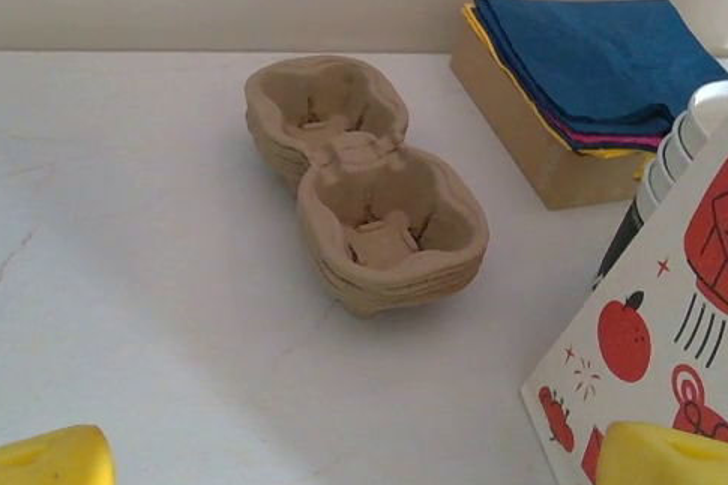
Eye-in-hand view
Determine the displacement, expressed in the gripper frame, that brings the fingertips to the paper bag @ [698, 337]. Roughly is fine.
Go 13 cm right, 6 cm down and 11 cm forward.
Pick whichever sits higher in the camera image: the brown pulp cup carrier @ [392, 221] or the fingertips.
The brown pulp cup carrier @ [392, 221] is higher in the camera image.
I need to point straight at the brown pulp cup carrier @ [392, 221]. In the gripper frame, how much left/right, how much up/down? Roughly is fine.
Shift 3 cm right and 9 cm down.
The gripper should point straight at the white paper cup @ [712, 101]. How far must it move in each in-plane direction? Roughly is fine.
It needs 19 cm right and 0 cm up.
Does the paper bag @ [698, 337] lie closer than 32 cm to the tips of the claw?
yes
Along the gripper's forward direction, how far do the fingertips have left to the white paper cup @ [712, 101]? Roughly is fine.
About 24 cm along the axis.
